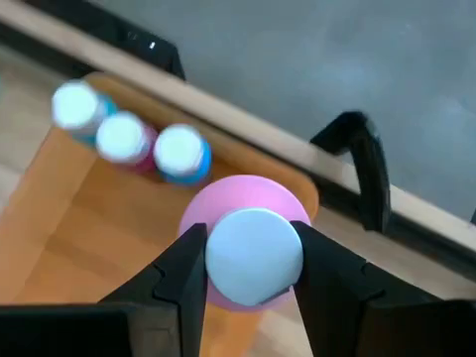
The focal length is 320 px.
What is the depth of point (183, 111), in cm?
28.4
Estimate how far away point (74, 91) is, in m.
0.185
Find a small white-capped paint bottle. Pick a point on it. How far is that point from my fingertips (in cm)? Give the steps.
Where the fingertips would meet: pixel (253, 233), depth ≈ 10.9 cm
Small white-capped paint bottle: pixel (81, 107), depth ≈ 18.5 cm
Forward = object depth − fingertip depth = 18.5 − 10.9 = 7.6 cm
Right of the fingertips ≈ -9.1 cm
Down from the fingertips ≈ -5.9 cm
Total distance = √(forward² + right² + down²) = √(7.6² + (-9.1)² + (-5.9)²) = 13.2 cm
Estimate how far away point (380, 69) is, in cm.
109.7
